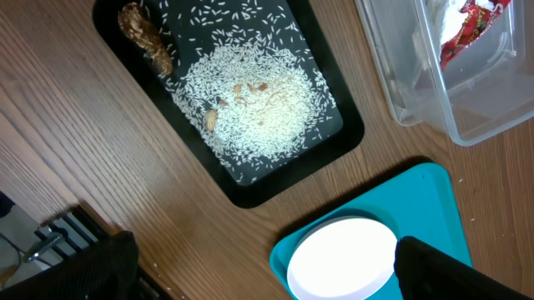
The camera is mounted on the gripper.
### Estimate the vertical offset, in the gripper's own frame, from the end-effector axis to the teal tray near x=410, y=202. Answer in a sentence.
The gripper should go 7.6 inches down.

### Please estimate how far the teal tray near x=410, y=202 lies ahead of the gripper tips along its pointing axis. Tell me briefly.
11.1 inches ahead.

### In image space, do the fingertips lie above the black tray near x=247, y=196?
No.

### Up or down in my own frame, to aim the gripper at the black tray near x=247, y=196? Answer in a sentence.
It's down.

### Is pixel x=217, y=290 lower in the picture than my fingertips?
Yes.

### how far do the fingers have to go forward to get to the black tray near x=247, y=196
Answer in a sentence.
It's 9.0 inches.

